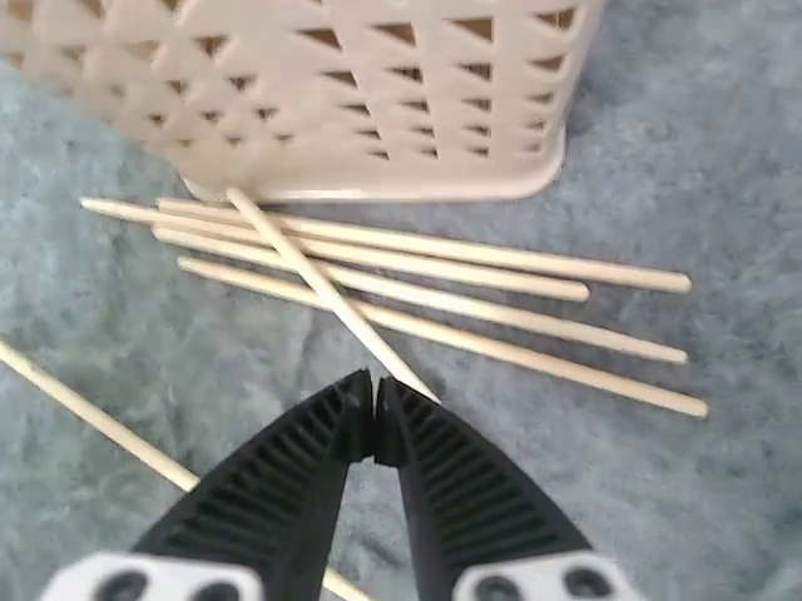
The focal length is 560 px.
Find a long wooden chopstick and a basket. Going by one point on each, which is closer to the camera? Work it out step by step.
Long wooden chopstick: pixel (371, 237), depth ~ 20.2 cm
Basket: pixel (280, 99), depth ~ 13.9 cm
Compare the depths: 13.9 < 20.2
Closer: basket
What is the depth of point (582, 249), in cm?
19.6
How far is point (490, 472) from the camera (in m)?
0.100
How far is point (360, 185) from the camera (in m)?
0.200
